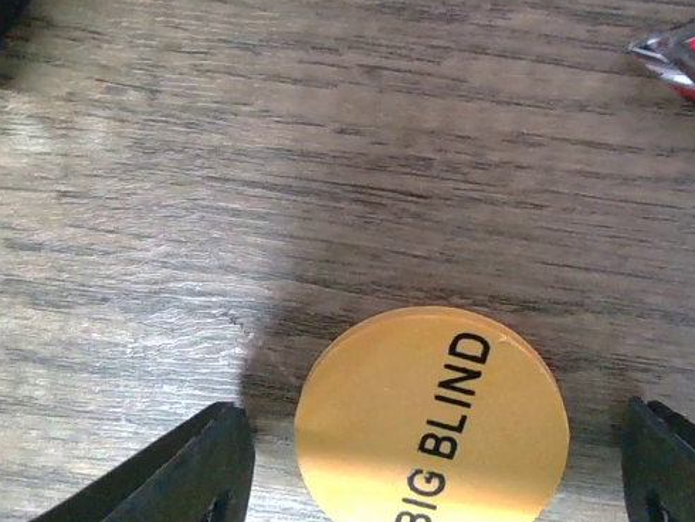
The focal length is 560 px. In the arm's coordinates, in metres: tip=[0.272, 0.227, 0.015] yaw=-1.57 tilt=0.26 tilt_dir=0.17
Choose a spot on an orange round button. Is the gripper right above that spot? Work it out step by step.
Orange round button: pixel (431, 424)
Where the gripper would land: (436, 436)
Gap right in the picture ≈ -0.001 m
Gap up in the picture ≈ 0.003 m
Picture right, in the arm's axes = (cos(yaw), sin(yaw)) = (cos(-1.57), sin(-1.57)) = (0.001, -1.000)
Picture up, in the arm's axes = (-sin(yaw), cos(yaw)) = (1.000, 0.001)
Move = gap right * picture right + gap up * picture up = -0.001 * (0.001, -1.000) + 0.003 * (1.000, 0.001) = (0.003, 0.001) m
Goal = tip + move = (0.272, 0.227) + (0.003, 0.001) = (0.275, 0.228) m
Distance to move = sqrt(0.003^2 + 0.001^2) = 0.003 m
Lined up (within 0.02 m)? 0.003 < 0.02, so yes
